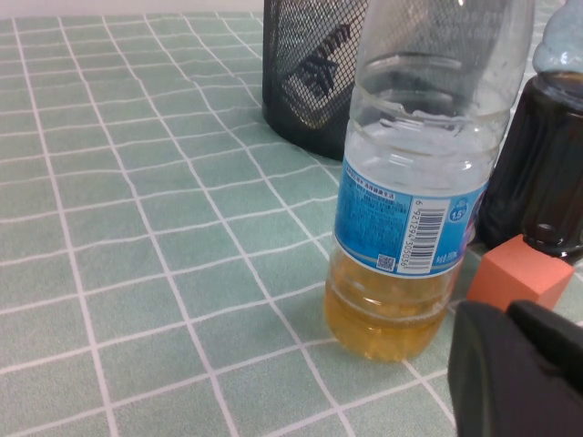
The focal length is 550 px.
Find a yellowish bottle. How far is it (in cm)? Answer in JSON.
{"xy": [410, 182], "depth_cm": 21.5}
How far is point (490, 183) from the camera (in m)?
0.354
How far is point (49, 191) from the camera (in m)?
0.372
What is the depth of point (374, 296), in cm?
25.2
